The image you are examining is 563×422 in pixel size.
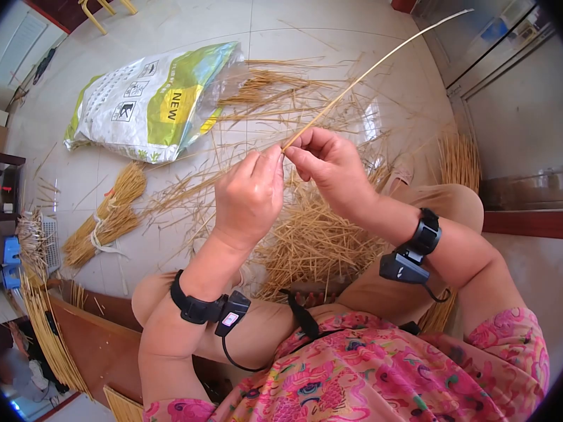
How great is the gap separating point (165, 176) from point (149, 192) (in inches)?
3.81

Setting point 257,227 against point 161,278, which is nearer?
point 257,227

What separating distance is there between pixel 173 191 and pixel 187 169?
0.099 metres

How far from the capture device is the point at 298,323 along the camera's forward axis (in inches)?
16.12

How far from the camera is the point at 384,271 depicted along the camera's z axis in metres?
0.241

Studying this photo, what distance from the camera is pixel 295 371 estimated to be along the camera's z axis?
229 millimetres

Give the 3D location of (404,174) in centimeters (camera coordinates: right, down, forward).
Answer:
(39.7, -11.4, 61.4)

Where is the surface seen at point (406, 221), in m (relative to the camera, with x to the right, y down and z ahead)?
(0.145, 0.013, 0.220)

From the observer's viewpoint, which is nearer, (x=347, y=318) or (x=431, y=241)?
(x=431, y=241)

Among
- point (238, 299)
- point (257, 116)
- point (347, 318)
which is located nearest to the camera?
point (238, 299)

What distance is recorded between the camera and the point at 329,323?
365 millimetres

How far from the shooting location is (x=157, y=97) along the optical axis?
2.072ft

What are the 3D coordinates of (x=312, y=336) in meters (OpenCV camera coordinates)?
(0.058, 0.234, 0.353)

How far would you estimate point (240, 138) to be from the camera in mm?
723

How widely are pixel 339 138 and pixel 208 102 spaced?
620mm

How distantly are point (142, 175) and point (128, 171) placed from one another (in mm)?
71

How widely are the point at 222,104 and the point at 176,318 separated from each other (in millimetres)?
727

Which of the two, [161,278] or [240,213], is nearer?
[240,213]

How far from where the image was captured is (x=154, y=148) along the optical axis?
25.73 inches

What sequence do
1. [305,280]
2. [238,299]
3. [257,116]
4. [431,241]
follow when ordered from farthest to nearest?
[257,116]
[305,280]
[238,299]
[431,241]

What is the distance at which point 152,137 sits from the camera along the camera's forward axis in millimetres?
649

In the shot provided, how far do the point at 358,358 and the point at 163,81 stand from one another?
1.010 meters

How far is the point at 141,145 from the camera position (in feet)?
2.099
